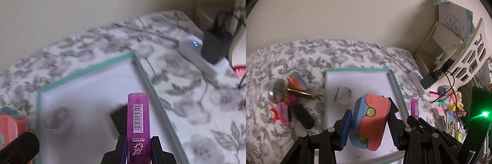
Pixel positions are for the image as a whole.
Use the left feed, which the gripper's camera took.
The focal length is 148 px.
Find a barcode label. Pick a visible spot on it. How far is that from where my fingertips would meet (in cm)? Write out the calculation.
Where the fingertips would meet: pixel (138, 142), depth: about 12.9 cm
Barcode label: pixel (138, 124), depth: about 12.5 cm
Ahead = object depth - fingertip depth = 12.5 - 12.9 = -0.4 cm
Right of the fingertips: about 0.0 cm
Down from the fingertips: about -1.7 cm
Distance = sqrt(ahead^2 + right^2 + down^2) = sqrt((-0.4)^2 + 0.0^2 + (-1.7)^2) = 1.7 cm
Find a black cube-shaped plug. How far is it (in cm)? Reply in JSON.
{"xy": [118, 119], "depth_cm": 22.0}
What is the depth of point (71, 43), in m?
0.403
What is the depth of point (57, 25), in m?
0.394
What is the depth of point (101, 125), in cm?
24.9
